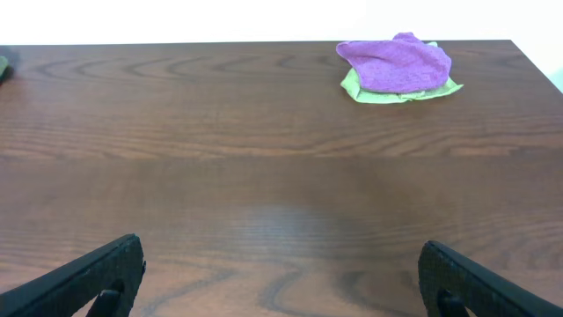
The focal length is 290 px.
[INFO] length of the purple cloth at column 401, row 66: 17.0 centimeters
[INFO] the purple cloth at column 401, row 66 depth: 54.2 centimeters
